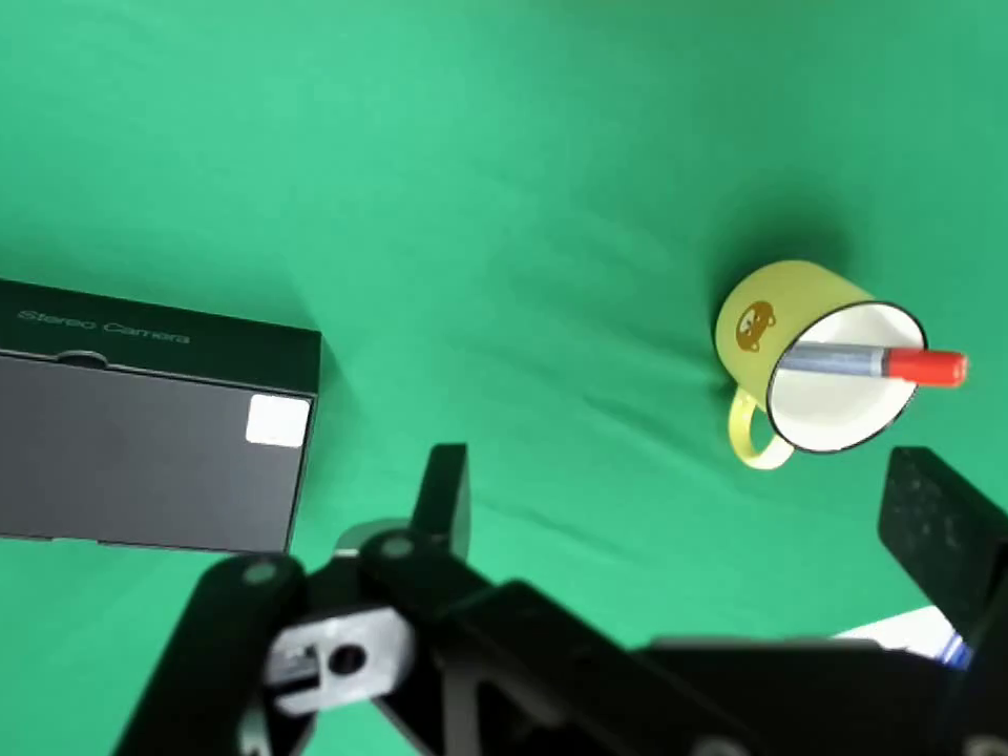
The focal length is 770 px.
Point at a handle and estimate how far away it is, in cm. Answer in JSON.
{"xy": [740, 425], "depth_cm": 49.0}
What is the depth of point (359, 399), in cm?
45.9
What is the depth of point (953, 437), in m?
0.586
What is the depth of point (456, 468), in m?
0.143
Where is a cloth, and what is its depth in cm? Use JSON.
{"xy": [532, 209], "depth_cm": 42.6}
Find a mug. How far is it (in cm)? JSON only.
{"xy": [799, 300], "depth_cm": 42.2}
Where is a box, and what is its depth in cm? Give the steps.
Pixel: (81, 420)
Edges: (75, 539), (92, 295)
Size in pixels = √((92 − 75)² + (539 − 295)²) = 245 px
True size ≈ 12.1 cm
Depth = focal length × true size ÷ size in pixels = 770 × 12.1 ÷ 245 = 38.0 cm
